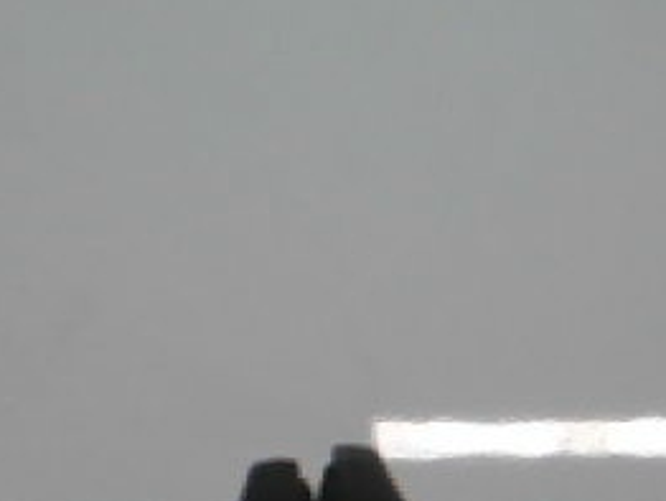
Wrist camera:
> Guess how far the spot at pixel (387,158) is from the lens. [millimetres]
About 320 mm from the camera.
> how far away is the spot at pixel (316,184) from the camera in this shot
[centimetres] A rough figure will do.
Depth: 32 cm.
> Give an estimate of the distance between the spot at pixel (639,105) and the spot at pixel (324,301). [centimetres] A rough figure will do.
9 cm
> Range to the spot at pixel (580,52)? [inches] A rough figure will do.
Roughly 12 in.
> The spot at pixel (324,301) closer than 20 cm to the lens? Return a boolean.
false
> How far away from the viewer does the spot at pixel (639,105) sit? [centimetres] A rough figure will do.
Around 31 cm.
